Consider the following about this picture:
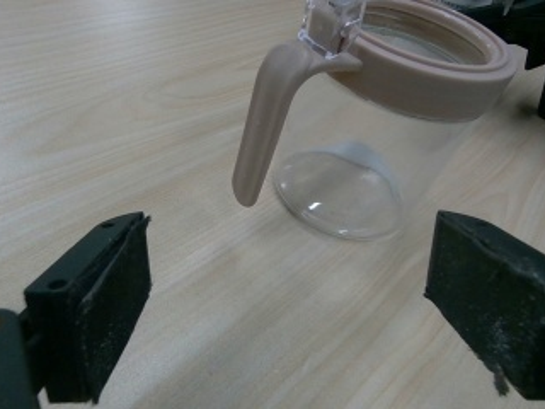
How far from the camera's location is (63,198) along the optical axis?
0.171 m

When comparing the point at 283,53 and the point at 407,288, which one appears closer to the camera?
the point at 283,53

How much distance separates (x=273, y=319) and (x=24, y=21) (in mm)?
293

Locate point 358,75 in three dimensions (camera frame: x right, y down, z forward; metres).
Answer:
(0.029, -0.044, 0.126)

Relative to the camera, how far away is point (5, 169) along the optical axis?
17.6 cm

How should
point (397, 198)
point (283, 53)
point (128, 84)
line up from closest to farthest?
point (283, 53), point (397, 198), point (128, 84)

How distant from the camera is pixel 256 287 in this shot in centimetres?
16.1

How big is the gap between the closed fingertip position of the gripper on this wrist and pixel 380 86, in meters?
0.057

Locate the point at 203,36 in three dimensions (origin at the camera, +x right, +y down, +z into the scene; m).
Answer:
(-0.060, -0.145, 0.318)

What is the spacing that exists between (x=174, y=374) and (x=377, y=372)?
0.078 m

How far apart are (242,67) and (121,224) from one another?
237 mm

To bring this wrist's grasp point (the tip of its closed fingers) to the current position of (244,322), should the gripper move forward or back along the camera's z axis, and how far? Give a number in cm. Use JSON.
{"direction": "forward", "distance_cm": 3.5}

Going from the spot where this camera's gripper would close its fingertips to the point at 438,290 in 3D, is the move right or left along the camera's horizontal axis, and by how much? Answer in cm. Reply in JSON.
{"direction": "right", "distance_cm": 3.5}

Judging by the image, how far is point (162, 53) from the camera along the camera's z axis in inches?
11.11

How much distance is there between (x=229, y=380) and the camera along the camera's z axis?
13.3 centimetres

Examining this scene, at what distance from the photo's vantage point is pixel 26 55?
244 millimetres

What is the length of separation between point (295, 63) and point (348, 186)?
0.231 feet

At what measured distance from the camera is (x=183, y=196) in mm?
187

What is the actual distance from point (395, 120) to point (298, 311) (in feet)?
0.285

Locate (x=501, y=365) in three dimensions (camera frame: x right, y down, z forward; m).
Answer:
(0.044, 0.031, 0.073)

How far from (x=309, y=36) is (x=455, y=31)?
8.4 centimetres

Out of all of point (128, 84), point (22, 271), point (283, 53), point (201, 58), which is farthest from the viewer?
point (201, 58)

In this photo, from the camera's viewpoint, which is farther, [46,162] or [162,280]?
[46,162]

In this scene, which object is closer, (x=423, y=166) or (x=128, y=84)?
(x=423, y=166)

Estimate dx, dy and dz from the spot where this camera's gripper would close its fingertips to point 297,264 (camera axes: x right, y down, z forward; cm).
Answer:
(0.6, 2.1, 6.0)

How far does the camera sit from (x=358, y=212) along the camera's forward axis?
0.181 m

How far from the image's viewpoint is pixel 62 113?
0.211 m
